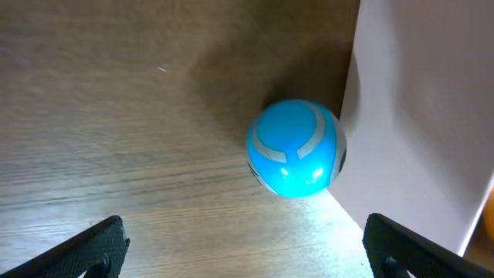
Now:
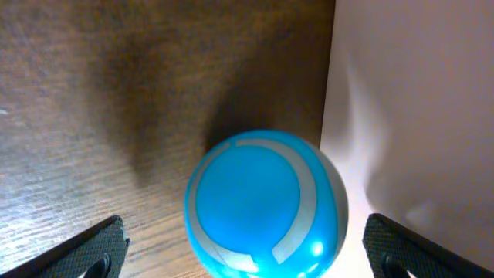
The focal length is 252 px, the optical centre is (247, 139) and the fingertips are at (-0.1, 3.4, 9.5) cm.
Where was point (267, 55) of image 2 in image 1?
[307, 61]
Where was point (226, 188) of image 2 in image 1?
[276, 120]
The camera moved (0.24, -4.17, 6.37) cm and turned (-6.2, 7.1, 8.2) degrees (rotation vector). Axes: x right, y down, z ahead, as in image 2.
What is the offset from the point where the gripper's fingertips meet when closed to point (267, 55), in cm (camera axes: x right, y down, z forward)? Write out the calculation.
In image 1: (307, 61)
Lens distortion: small
With the camera's turn undone = (307, 61) rotated by (6.2, -7.1, -8.2) degrees = (263, 26)
Disparity in y = 26 - 55 = -29 px
Pixels from centre = 26 - 139 = -113 px
Depth = (focal length * move down - pixels from centre * move ahead) / disparity = (252 * (-4.17) - (-113) * 6.37) / (-29) = (-1050.84 - (-719.81)) / (-29) = -331.03 / (-29) = 11.4 cm
Right of the camera = (x - centre x) * depth / focal length = (267 - 247) * 11.4 / 252 = 0.9 cm
Down from the camera = (y - centre y) * depth / focal length = (55 - 139) * 11.4 / 252 = -3.8 cm
Offset = (right, down, depth) - fingertips = (0.9, -3.8, 11.4) - (-0.1, 3.4, 9.5) = (1.0, -7.2, 1.9) cm
Between the fingers? no
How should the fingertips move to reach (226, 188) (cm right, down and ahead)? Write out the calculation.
In image 1: (276, 120)
Lens distortion: small
With the camera's turn undone = (276, 120) rotated by (6.2, -7.1, -8.2) degrees = (240, 91)
Disparity in y = 91 - 188 = -97 px
Pixels from centre = 91 - 139 = -48 px
Depth = (focal length * move down - pixels from centre * move ahead) / disparity = (252 * (-4.17) - (-48) * 6.37) / (-97) = (-1050.84 - (-305.76)) / (-97) = -745.08 / (-97) = 7.7 cm
Right of the camera = (x - centre x) * depth / focal length = (226 - 247) * 7.7 / 252 = -0.6 cm
Down from the camera = (y - centre y) * depth / focal length = (188 - 139) * 7.7 / 252 = 1.5 cm
Offset = (right, down, depth) - fingertips = (-0.6, 1.5, 7.7) - (-0.1, 3.4, 9.5) = (-0.5, -1.9, -1.8) cm
Between the fingers? no
